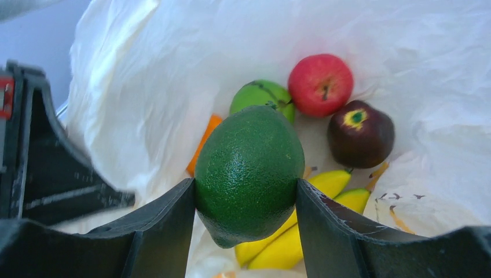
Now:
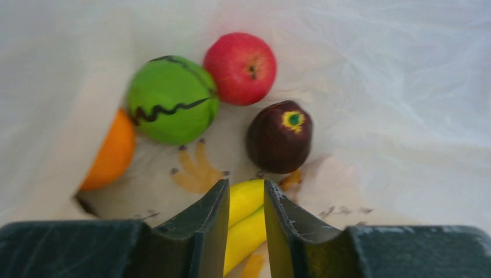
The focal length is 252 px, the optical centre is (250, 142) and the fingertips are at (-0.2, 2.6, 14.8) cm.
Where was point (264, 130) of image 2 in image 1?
[333, 130]
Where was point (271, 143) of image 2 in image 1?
[339, 141]
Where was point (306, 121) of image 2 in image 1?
[369, 117]
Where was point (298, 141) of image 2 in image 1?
[361, 137]
